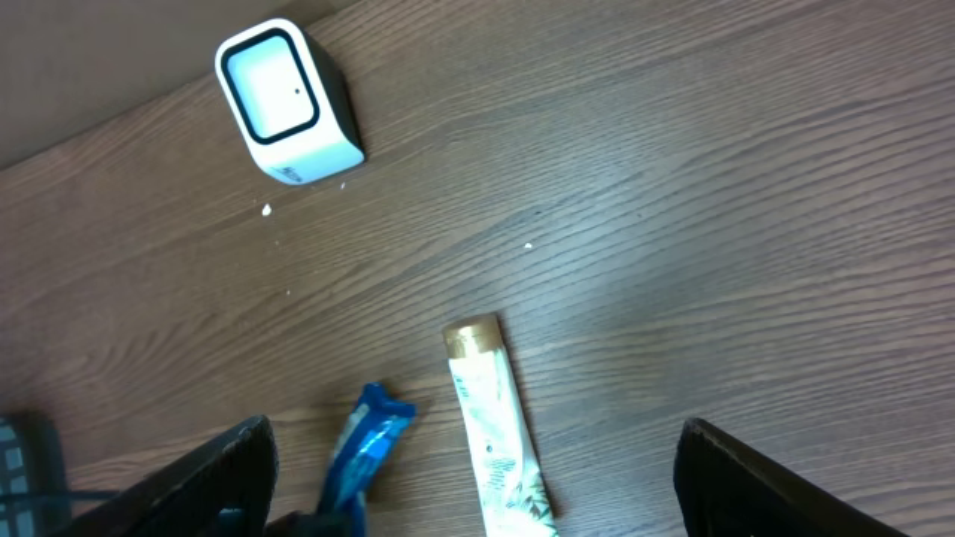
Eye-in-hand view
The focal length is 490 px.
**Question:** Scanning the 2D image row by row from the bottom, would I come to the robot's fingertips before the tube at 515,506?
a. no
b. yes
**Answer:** a. no

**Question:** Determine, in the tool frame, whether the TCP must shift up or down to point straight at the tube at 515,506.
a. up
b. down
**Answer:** b. down

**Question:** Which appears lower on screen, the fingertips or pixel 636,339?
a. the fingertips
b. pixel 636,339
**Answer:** a. the fingertips

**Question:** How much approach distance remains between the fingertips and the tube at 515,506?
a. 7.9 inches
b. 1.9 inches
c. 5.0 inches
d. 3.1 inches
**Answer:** a. 7.9 inches

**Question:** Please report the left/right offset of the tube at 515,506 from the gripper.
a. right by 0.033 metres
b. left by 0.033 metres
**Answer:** a. right by 0.033 metres

